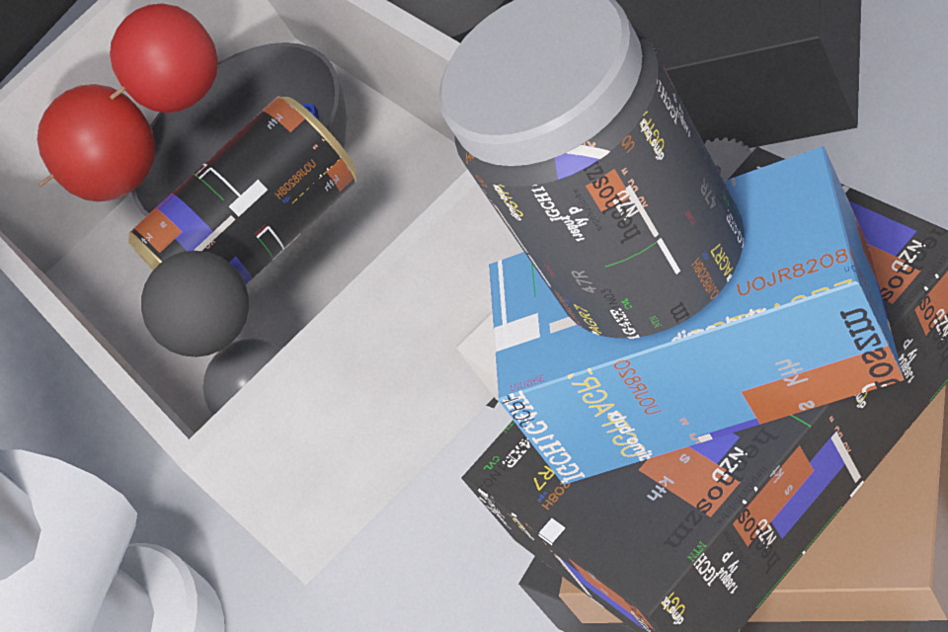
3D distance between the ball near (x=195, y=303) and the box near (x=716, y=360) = 352 mm
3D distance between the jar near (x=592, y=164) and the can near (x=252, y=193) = 429 mm
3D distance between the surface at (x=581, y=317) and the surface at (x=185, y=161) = 560 mm
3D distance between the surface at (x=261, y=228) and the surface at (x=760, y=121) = 280 mm
